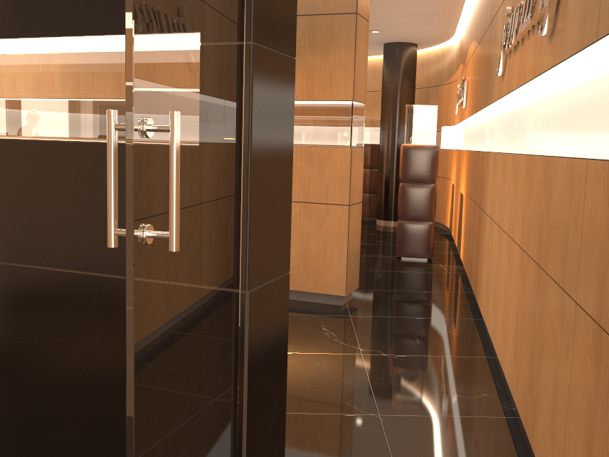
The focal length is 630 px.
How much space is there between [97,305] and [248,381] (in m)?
0.69

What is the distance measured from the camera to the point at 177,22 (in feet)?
5.15

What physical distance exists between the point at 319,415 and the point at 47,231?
1.75 metres

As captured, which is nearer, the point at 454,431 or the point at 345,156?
the point at 454,431

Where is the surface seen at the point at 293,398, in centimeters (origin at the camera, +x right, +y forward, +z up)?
(-6, 367, -99)

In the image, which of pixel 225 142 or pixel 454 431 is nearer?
pixel 225 142

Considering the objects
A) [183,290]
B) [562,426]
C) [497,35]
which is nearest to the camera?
[183,290]

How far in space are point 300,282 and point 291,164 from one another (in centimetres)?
338

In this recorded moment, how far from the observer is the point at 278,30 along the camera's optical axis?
7.72 feet

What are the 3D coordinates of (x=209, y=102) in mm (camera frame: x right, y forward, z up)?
(-277, 1839, 367)

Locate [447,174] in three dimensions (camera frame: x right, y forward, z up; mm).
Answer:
(2517, 11013, 943)

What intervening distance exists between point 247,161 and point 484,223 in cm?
362

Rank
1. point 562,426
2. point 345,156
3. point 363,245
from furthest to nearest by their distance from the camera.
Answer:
point 363,245
point 345,156
point 562,426

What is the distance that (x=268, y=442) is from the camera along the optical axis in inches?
101

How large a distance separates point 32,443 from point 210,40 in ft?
6.36

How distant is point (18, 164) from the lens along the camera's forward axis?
2586 mm

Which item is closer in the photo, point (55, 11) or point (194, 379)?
point (194, 379)

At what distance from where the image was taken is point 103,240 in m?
2.48

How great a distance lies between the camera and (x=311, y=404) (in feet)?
11.8

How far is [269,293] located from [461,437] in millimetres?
1470

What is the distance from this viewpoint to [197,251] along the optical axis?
5.94ft

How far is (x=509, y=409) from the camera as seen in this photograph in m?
3.60

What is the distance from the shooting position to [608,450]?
1.82m
